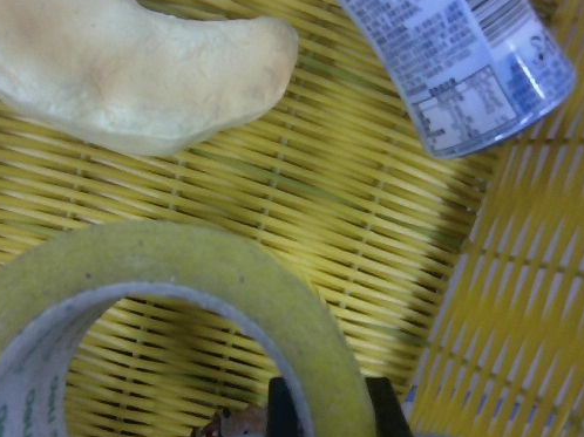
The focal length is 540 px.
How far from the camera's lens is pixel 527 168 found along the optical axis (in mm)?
193

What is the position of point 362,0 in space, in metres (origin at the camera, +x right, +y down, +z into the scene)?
(0.020, -0.061, 0.152)

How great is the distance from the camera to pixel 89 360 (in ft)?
0.69

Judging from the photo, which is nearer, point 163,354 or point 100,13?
point 100,13

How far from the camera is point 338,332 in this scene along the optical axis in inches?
5.32

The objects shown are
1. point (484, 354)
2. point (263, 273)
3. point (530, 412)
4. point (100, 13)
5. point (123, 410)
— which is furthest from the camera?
point (123, 410)

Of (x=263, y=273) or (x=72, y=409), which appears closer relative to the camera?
(x=263, y=273)

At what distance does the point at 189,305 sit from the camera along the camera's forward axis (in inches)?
8.40

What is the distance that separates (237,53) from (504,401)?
143mm

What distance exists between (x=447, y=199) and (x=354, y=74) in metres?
0.06

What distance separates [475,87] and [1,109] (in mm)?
157

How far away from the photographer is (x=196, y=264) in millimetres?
131

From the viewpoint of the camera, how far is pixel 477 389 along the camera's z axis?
0.637 ft

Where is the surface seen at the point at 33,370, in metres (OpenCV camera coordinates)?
(-0.073, 0.043, 0.154)

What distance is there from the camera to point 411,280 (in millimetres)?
215

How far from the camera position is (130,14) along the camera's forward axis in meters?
0.15

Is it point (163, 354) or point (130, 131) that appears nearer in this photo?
point (130, 131)

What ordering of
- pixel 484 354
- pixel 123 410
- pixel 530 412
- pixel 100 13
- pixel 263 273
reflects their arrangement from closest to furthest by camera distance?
pixel 263 273 < pixel 100 13 < pixel 530 412 < pixel 484 354 < pixel 123 410

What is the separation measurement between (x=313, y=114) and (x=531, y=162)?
0.257ft

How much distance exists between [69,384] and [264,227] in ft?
0.32

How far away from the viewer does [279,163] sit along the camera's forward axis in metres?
0.20

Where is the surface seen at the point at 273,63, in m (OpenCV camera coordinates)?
(-0.006, -0.048, 0.168)

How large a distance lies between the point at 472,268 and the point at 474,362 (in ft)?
0.11
